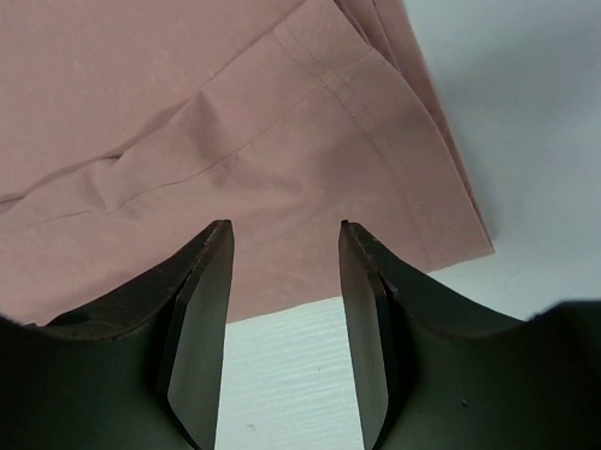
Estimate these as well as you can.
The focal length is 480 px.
Only counting the approach direction, the cloth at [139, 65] is forward of the fingertip plane by 9.0 cm.
To be in line with the cloth, the fingertips should slide 6.5 cm to the left.
